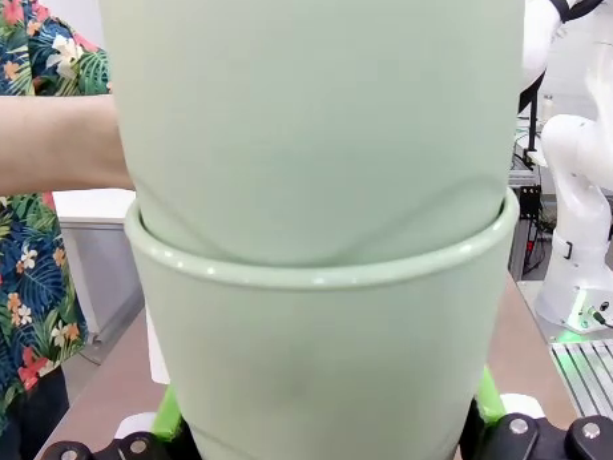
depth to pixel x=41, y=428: 67.4 centimeters
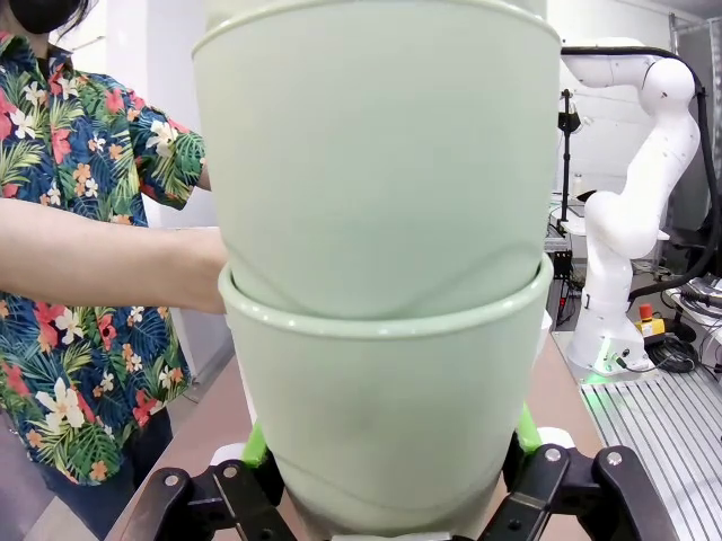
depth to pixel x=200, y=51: 6.3 centimeters
